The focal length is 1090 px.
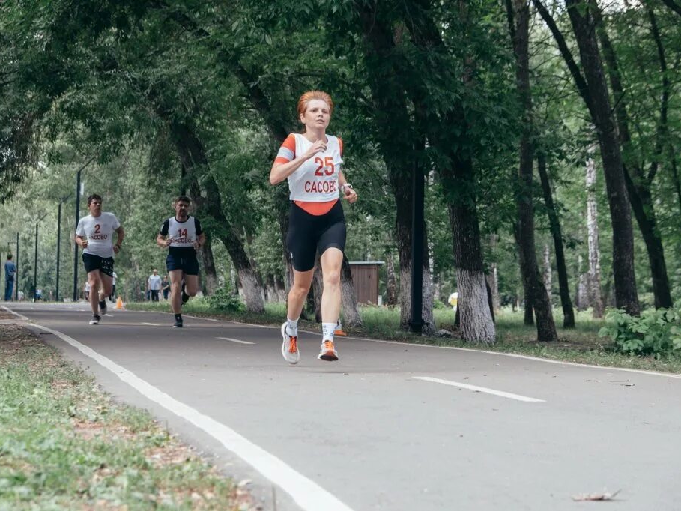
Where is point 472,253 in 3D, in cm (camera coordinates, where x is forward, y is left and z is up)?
(1703, -207, 3)

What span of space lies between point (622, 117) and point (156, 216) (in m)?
24.2

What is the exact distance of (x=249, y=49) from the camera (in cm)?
1846

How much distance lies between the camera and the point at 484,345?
15.1 metres

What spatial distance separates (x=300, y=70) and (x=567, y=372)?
11453 millimetres

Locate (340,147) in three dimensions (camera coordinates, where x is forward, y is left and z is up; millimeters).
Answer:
(9445, 0, 941)

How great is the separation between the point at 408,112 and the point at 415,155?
100cm

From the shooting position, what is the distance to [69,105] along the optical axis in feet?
85.1

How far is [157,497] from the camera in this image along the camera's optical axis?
419cm

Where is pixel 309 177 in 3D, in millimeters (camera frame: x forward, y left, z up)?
(9266, 268, 668)

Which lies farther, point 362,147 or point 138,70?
point 138,70

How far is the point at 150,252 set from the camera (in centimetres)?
6290

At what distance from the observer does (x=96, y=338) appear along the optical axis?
1481 cm

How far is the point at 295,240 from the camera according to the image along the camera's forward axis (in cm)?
950

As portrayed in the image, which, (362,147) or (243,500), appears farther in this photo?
(362,147)

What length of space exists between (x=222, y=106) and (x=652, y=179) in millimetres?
10821

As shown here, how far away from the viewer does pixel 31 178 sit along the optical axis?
29770 mm

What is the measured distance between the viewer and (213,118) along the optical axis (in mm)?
26992

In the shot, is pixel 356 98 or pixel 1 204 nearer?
pixel 356 98

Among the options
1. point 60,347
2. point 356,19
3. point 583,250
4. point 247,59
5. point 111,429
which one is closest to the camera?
point 111,429

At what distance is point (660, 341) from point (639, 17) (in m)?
10.5

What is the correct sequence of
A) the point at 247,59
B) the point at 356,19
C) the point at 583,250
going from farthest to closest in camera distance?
the point at 583,250, the point at 247,59, the point at 356,19

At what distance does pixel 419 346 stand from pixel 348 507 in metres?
9.84
